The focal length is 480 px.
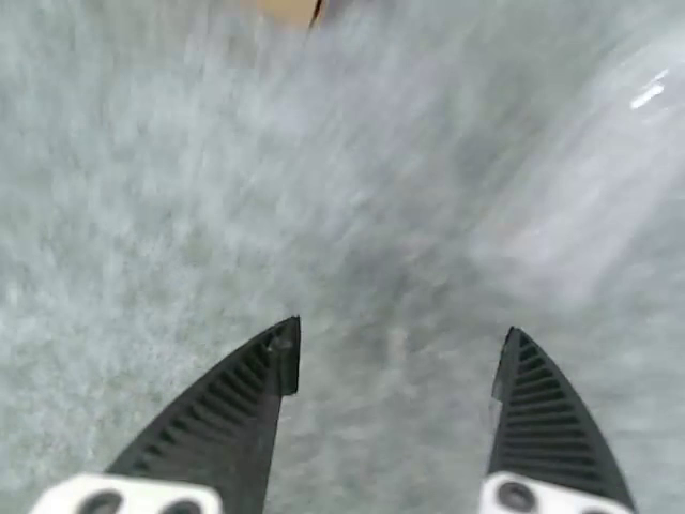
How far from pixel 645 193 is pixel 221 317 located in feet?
0.544

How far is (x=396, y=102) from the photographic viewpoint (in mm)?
167

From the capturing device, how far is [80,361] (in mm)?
156

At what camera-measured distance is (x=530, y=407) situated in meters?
0.098

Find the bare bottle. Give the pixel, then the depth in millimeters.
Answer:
(632, 140), 184 millimeters

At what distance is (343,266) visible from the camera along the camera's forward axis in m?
0.168

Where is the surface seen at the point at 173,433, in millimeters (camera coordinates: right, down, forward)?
(-32, 32, 88)

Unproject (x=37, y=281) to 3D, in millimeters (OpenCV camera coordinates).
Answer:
(-98, 7, 151)

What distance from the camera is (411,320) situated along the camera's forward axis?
0.571ft

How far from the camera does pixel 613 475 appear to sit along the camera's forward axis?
0.081 meters

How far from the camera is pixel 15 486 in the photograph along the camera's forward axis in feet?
0.506

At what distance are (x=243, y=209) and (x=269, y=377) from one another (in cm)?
7.1

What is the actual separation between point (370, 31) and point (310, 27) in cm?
2.0

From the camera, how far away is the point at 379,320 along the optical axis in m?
0.172

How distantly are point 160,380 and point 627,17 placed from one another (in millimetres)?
212
